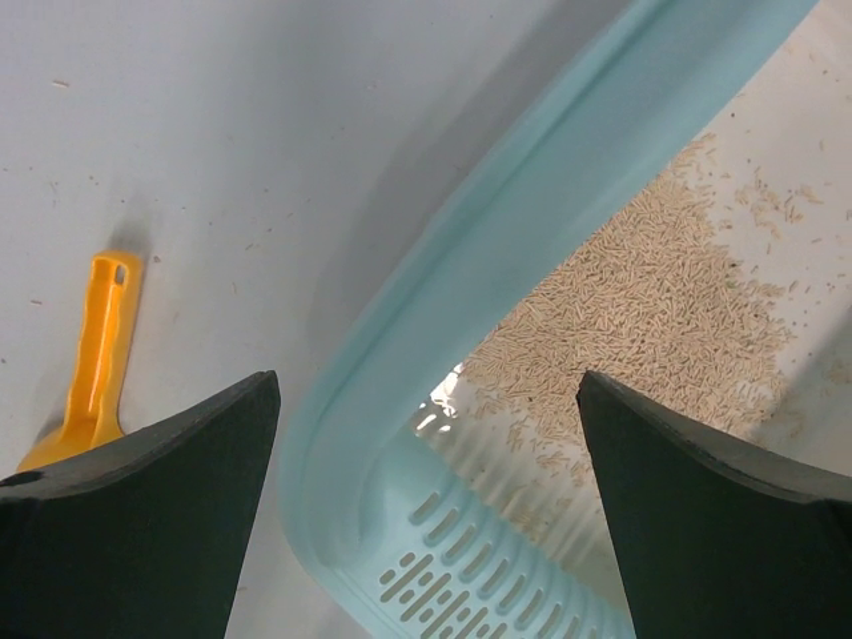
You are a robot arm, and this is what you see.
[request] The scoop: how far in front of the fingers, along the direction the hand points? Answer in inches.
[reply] 2.5 inches
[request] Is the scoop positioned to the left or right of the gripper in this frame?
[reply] left
